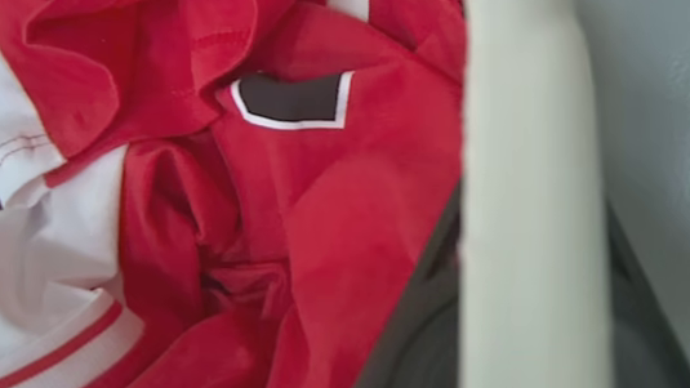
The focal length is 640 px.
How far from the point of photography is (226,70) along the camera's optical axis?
7.75 inches

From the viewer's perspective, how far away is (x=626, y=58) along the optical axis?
0.582 ft

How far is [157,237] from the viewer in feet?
0.68

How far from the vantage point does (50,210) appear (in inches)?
8.33

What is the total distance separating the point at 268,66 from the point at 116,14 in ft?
0.17

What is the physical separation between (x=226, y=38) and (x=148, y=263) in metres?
0.07

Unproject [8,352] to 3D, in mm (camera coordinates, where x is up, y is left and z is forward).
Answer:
(-41, 86, 193)

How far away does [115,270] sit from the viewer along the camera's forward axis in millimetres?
207

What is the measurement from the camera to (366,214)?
14.8 centimetres

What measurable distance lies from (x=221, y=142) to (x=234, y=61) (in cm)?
2.5

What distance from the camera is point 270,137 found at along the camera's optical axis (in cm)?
18.3

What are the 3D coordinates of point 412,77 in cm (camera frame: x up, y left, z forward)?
(2.9, -1.6, 15.8)

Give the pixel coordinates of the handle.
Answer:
(528,59)

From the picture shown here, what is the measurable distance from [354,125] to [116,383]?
0.323 feet

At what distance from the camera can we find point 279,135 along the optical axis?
7.08 inches
